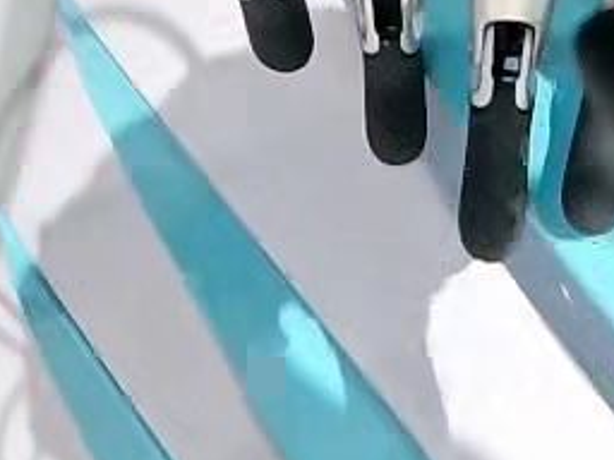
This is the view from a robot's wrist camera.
Question: Which is nearer to us in this shot, point column 20, row 293 or point column 272, row 99?
Answer: point column 272, row 99

Question: Which of the two, point column 77, row 142 or point column 272, row 406, is further from the camera?
Answer: point column 77, row 142

Question: Quick one: depth of point column 70, row 152 (millimeters)? Leave out the unit.
Answer: 283

Question: what depth is point column 113, row 362 at
In millimeters, please. Leave out the unit.
Answer: 300

Question: What's the 3D distance point column 70, row 152 to point column 272, row 99 (millimeters)? Leave out the unit.
Answer: 108

Question: How far do you reckon point column 20, row 293 is from point column 77, row 142 (millimeters)? Leave out the unit.
Answer: 95

Question: Depth of point column 34, row 353 from the viewer (millimeters)? Leave out the unit.
Answer: 346

Question: Estimate how far point column 272, row 406 lies from point column 113, row 362 in the physical scene. In millimeters, please. Leave out the unit.
Answer: 89

